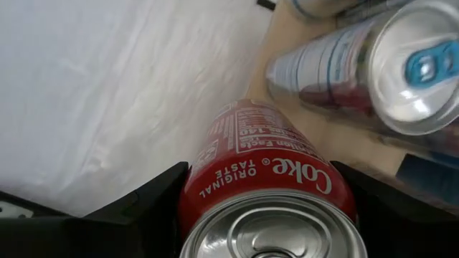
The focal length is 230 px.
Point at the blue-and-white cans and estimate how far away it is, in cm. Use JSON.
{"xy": [373, 64], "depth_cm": 8.6}
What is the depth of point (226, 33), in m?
0.34
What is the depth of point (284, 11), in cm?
20.3
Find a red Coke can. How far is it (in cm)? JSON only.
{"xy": [269, 172], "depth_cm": 6.8}
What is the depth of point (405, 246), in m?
0.06
